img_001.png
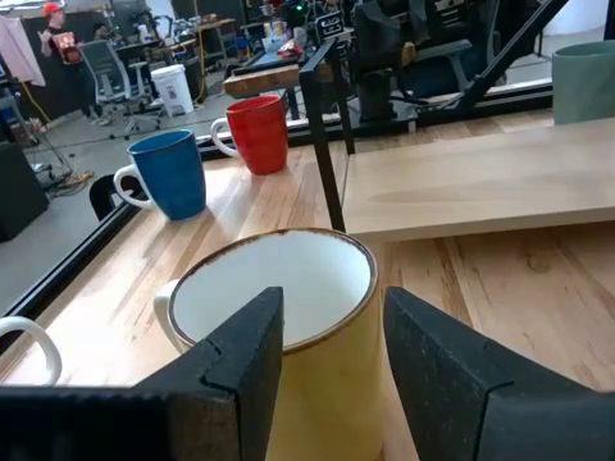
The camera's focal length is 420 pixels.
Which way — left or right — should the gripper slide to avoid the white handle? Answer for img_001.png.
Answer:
right
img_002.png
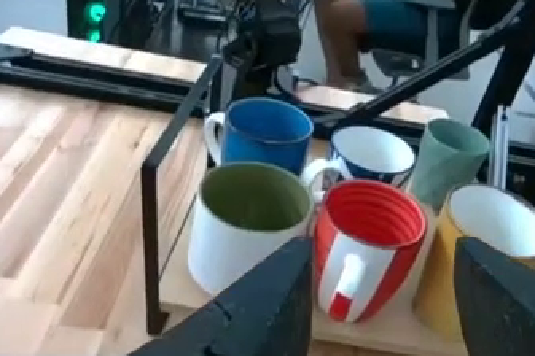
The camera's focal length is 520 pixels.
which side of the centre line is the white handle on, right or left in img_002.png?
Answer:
right
